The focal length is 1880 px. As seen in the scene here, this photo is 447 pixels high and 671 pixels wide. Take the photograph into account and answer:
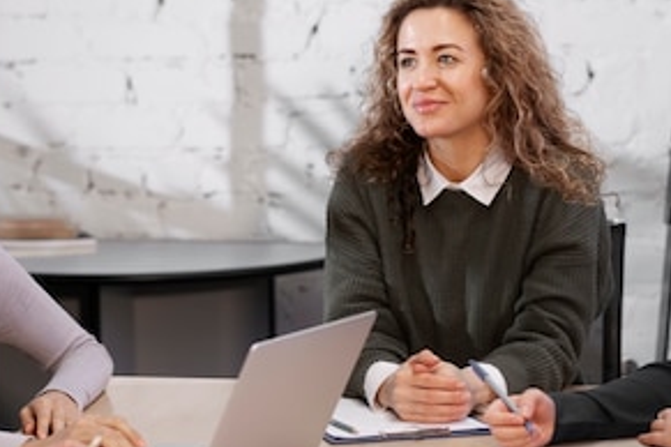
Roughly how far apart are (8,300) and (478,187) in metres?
0.77

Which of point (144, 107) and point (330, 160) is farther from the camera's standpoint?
point (144, 107)

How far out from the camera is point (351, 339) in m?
2.21

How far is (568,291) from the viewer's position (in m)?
2.93

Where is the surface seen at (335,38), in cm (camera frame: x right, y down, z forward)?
(0, -45, 451)

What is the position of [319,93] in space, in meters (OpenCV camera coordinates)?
(-0.04, -0.32, 4.55)

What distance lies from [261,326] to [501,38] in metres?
1.24

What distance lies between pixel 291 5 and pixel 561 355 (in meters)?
1.87

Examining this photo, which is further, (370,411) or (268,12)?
(268,12)

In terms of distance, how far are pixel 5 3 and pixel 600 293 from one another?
2071mm

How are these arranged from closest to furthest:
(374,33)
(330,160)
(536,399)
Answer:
(536,399)
(330,160)
(374,33)

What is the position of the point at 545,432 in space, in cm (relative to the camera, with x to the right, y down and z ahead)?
(26, 26, 232)

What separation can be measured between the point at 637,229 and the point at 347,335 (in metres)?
2.41

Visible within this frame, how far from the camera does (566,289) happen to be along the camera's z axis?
2.93 meters

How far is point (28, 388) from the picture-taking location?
4.01 m

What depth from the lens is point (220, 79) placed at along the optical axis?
15.0 feet

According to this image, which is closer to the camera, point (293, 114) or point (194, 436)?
point (194, 436)

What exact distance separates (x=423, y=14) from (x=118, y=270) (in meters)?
1.09

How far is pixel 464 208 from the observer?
9.88ft

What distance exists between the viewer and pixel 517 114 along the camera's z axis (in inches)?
119

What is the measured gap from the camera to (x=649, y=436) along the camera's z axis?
2352mm

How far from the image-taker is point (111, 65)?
459cm

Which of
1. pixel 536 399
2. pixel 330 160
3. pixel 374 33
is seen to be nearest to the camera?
pixel 536 399
